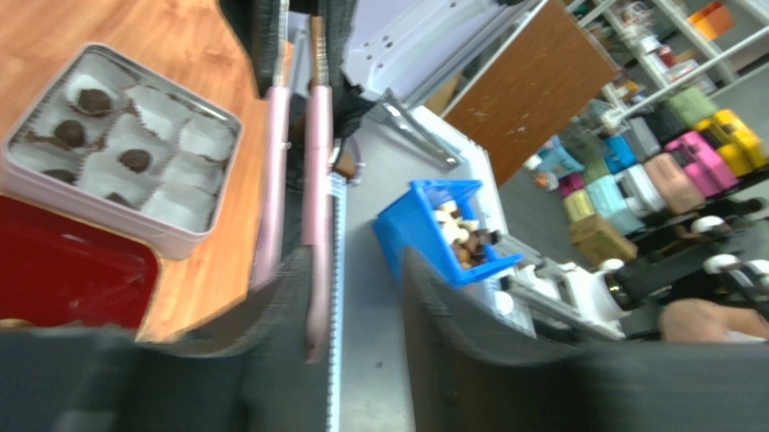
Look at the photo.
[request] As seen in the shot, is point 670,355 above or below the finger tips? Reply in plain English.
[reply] In the shot, point 670,355 is below the finger tips.
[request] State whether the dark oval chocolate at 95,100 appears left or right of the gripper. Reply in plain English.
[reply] Left, that's it.
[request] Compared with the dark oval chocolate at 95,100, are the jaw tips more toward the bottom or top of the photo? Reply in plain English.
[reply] The jaw tips are closer to the bottom edge than the dark oval chocolate at 95,100.
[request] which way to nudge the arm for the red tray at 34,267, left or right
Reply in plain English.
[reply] Easy: left.
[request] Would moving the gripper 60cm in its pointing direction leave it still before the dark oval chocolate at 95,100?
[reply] no
